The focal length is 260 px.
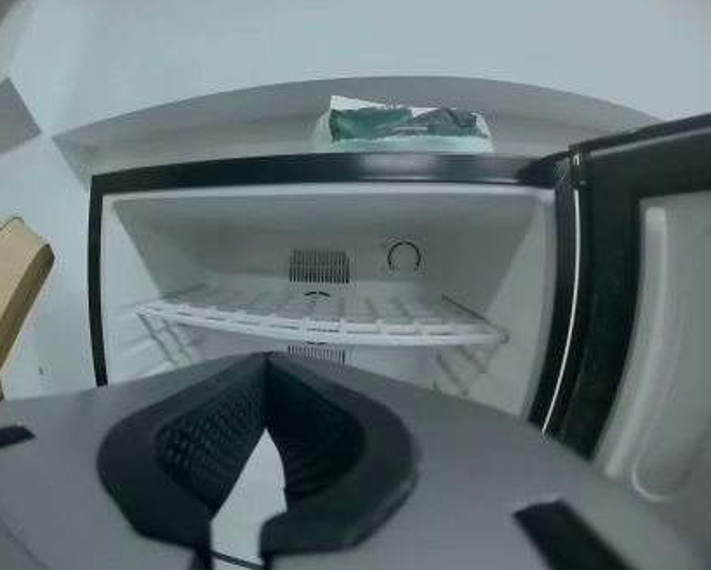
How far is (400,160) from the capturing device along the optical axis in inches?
6.60

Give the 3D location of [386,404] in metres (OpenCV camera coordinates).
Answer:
(0.010, 0.034, 0.077)

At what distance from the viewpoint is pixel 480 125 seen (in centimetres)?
23.6

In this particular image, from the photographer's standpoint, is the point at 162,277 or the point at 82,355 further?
the point at 82,355

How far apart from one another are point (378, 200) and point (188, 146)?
2.025 feet

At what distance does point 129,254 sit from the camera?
0.196 m

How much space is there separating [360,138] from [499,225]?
14.4 cm

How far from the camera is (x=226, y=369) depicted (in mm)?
91

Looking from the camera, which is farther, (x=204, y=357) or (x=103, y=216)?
(x=204, y=357)

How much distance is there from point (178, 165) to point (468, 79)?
0.516m

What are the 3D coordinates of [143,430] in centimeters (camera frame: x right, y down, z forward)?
(-4.5, 3.7, 4.6)

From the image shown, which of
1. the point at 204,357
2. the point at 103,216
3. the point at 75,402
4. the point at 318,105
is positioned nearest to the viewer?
the point at 75,402

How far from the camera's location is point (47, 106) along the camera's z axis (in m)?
0.292

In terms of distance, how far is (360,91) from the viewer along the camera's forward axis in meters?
0.425

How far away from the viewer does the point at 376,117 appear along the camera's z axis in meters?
0.235

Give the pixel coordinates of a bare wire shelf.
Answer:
[329, 310]

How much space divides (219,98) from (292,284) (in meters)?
0.402

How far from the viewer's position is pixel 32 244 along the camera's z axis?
0.107 meters
